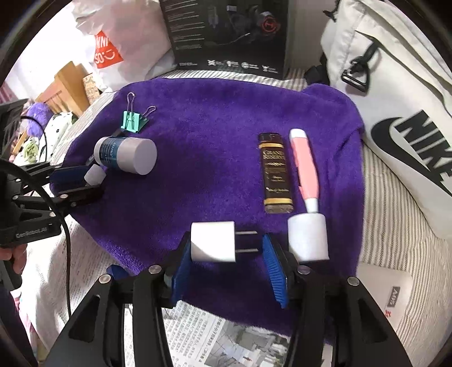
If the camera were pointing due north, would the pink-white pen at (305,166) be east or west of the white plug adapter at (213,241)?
east
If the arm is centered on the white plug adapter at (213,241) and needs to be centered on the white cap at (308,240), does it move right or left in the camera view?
right
